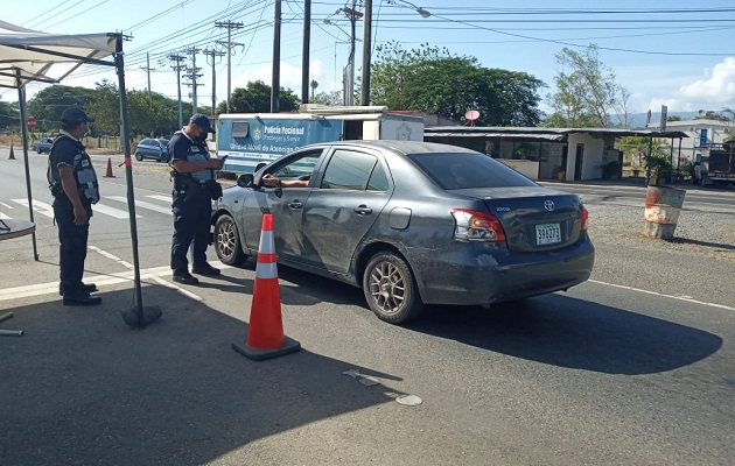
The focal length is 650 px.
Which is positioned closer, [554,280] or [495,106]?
[554,280]

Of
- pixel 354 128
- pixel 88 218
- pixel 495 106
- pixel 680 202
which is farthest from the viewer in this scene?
pixel 495 106

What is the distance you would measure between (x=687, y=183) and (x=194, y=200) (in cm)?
3508

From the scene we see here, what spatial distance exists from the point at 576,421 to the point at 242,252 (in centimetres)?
481

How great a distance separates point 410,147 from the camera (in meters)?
6.12

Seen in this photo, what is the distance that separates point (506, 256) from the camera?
500 centimetres

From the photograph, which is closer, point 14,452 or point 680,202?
point 14,452

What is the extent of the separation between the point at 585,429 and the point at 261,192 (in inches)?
176

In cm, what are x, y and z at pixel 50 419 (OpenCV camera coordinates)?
(-182, 107, 371)

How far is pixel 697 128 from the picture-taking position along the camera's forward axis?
53125mm

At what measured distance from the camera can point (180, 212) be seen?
276 inches

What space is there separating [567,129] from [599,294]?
2773 cm

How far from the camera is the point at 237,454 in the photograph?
333cm

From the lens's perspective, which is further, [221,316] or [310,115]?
[310,115]

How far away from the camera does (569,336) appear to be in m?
5.43

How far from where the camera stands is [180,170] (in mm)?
6844

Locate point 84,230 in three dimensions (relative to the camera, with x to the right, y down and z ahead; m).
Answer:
(-2.67, -0.03, 6.09)

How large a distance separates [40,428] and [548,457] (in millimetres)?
2781

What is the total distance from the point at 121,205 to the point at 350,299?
9783 millimetres

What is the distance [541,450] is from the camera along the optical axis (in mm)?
3426

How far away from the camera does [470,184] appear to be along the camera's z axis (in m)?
5.59

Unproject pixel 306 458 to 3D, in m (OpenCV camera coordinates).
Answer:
(-0.31, 1.15, 3.30)

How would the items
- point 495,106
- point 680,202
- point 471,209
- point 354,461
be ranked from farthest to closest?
point 495,106, point 680,202, point 471,209, point 354,461
